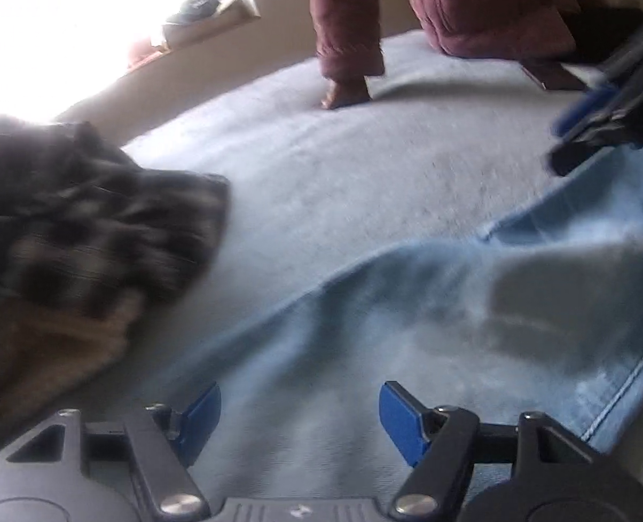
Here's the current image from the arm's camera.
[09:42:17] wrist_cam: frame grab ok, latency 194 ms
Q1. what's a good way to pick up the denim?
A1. pinch a fold or an edge of it between the jaws and lift slowly so it doesn't slip out.

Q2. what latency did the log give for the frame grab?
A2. 194 ms

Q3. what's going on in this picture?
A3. a gripper is held over some light blue denim on a pale fabric surface, with a dark checked cloth to the left and someone in dusty pink clothes at the back.

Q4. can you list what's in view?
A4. denim, checked cloth, pale covering, a person's hand and pink sleeve, grippers

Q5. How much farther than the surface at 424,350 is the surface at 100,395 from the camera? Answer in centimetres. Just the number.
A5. 4.2

